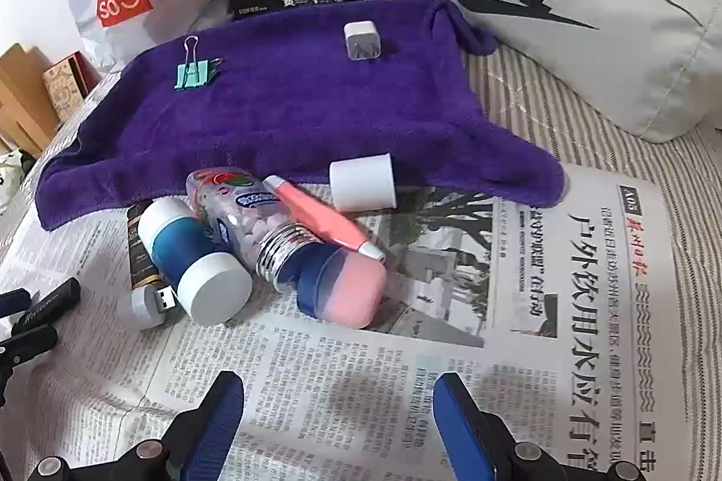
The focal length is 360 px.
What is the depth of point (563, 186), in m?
0.163
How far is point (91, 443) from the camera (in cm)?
14.8
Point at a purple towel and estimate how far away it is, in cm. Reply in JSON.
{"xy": [287, 106], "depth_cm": 24.4}
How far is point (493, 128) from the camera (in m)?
0.154
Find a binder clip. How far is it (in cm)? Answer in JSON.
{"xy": [195, 72], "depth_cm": 28.1}
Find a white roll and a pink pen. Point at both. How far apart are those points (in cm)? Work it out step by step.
White roll: pixel (361, 183), depth ≈ 17.3 cm
Pink pen: pixel (313, 213), depth ≈ 18.6 cm
Difference across the image ≈ 2.8 cm
Depth difference = 18.6 − 17.3 = 1.3 cm
Total distance = √(difference across the image² + depth difference²) = √(2.8² + 1.3²) = 3.1 cm
